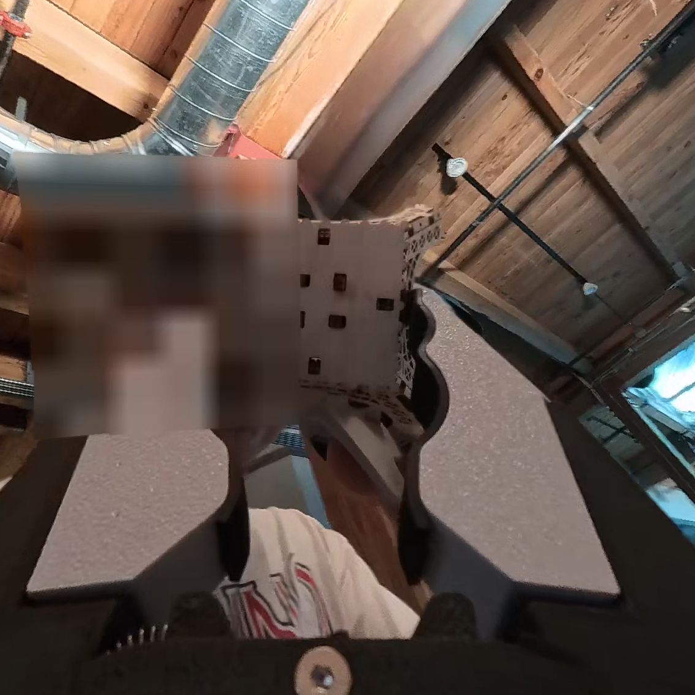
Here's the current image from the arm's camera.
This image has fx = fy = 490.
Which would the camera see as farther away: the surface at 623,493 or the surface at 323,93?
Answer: the surface at 323,93
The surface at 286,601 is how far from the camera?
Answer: roughly 414 mm
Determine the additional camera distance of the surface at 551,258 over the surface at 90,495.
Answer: roughly 4267 mm
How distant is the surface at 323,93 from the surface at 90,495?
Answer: roughly 2261 mm
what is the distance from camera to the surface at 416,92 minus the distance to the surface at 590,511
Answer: roughly 1732 mm
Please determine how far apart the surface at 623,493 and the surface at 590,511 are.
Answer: roughly 7 mm
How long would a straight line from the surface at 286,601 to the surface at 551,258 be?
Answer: roughly 4434 mm
